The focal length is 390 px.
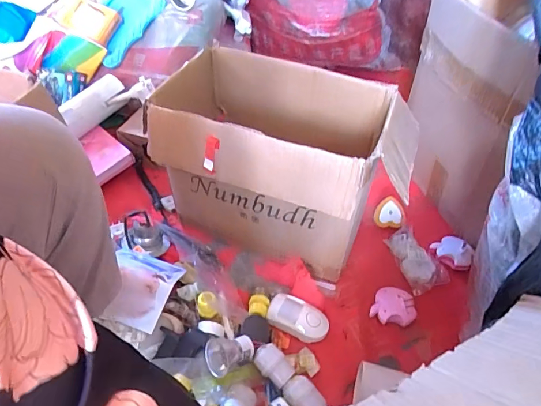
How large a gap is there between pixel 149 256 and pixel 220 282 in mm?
141

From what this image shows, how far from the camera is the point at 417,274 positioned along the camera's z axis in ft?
2.50

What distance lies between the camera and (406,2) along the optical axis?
1227mm

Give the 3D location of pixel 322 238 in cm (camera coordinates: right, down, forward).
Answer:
(8.9, 6.1, 67.8)

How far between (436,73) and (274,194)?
431 millimetres

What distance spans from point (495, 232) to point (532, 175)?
17.4cm

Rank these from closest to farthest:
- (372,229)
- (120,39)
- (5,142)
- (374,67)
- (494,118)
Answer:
(5,142)
(494,118)
(372,229)
(120,39)
(374,67)

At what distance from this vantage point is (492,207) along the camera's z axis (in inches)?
20.70

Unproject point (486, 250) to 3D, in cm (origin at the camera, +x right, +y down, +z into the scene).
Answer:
(30.4, 6.6, 55.2)

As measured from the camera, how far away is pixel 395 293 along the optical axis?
72.0cm

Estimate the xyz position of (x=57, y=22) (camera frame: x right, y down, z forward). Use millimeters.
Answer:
(-568, -483, 1047)

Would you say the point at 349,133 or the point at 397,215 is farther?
the point at 397,215

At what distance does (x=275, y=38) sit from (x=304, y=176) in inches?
29.36

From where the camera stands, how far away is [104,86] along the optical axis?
3.085ft

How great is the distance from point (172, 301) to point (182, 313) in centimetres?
2.8

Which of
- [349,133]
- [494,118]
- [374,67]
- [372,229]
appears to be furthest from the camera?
[374,67]

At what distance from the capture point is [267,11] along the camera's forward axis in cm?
107.6

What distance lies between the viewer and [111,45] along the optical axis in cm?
101.3

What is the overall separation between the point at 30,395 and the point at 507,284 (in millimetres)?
472

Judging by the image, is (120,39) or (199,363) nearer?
(199,363)

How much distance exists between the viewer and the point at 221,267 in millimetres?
775

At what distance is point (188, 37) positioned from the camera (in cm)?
95.0

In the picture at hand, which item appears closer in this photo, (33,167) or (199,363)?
(33,167)
